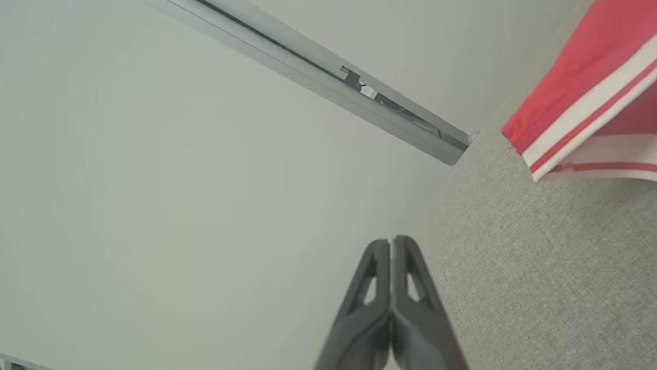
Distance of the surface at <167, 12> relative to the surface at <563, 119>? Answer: Just about 0.677 metres.
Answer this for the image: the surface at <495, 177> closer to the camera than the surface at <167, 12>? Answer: Yes.
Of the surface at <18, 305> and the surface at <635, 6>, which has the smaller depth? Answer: The surface at <635, 6>, it seems.
